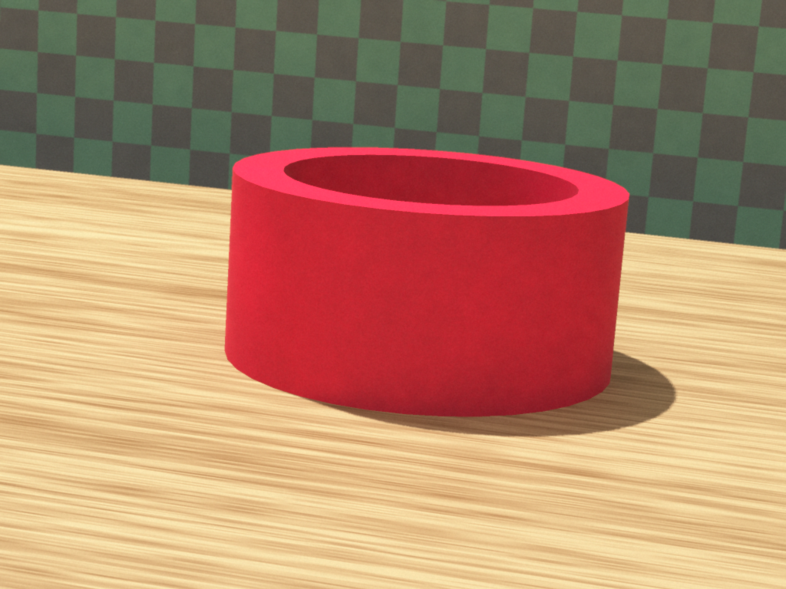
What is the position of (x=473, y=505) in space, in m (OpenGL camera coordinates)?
(0.016, -0.042, -0.331)

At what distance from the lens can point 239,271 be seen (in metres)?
0.410

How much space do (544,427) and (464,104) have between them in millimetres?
388

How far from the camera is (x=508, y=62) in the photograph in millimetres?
746

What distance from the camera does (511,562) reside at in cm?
30.3

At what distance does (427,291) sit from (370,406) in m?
0.031

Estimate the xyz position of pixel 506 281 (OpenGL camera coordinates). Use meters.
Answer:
(0.026, 0.003, -0.384)

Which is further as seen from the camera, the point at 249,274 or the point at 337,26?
the point at 337,26

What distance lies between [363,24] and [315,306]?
39.0cm

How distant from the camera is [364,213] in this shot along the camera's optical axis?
0.380 meters

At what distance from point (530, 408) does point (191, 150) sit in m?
0.426

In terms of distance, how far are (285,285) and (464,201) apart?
8.7cm

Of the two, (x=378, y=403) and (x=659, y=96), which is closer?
(x=378, y=403)

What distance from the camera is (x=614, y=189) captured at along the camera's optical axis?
0.428 meters

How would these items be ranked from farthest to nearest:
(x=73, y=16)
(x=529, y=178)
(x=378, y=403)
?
(x=73, y=16) > (x=529, y=178) > (x=378, y=403)

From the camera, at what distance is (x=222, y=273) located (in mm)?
519

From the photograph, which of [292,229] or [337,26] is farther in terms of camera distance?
[337,26]

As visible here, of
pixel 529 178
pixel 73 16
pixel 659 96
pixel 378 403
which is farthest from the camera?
pixel 73 16

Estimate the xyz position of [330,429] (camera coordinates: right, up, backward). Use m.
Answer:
(-0.014, -0.030, -0.373)

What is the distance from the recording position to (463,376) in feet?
1.268

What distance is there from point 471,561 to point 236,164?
0.159 metres

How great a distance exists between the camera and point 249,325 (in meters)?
0.407

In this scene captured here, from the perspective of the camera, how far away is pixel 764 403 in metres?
0.417
